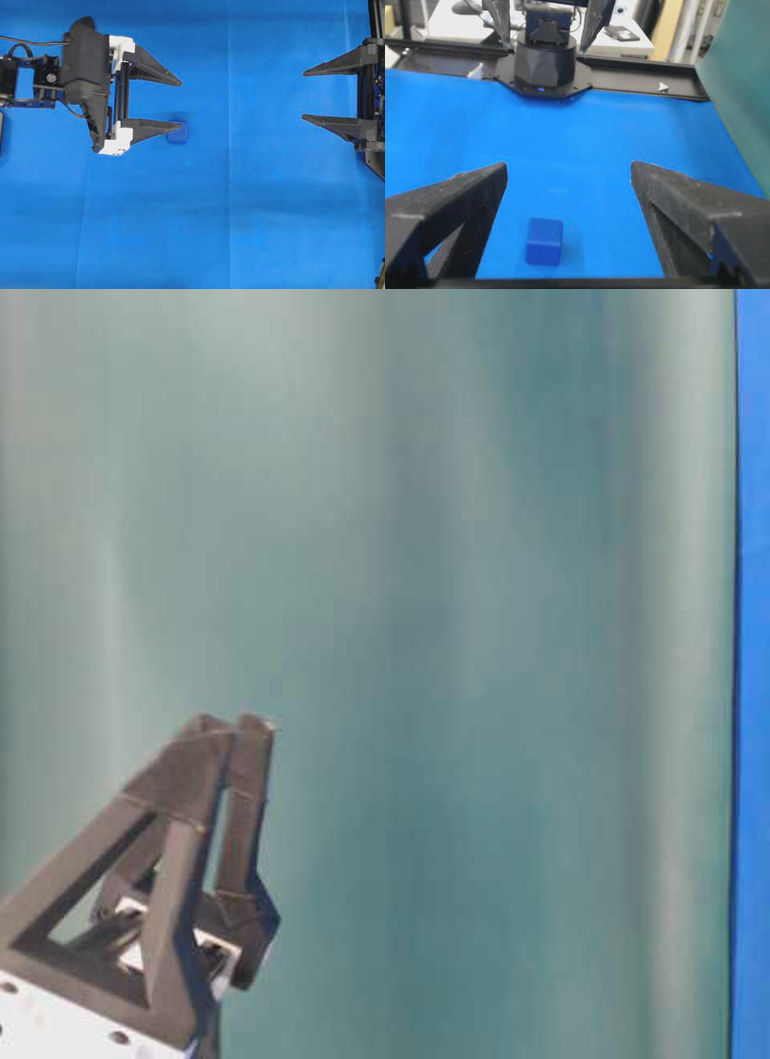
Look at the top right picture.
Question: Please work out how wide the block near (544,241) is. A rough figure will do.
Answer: 39 mm

